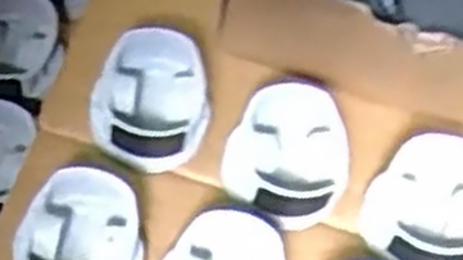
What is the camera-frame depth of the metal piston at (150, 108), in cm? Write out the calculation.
Opposite edges: (149, 26), (149, 172)
Actual span across the view ~ 9.4 cm
Span in pixels = 172 - 26 = 146 px
Focal length ~ 960 px
Distance = focal length * actual span / span in pixels = 960 * 9.4 / 146 = 61.8 cm
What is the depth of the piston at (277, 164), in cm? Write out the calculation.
Opposite edges: (287, 80), (287, 230)
Actual span across the view ~ 9.3 cm
Span in pixels = 230 - 80 = 150 px
Distance = focal length * actual span / span in pixels = 960 * 9.3 / 150 = 59.5 cm
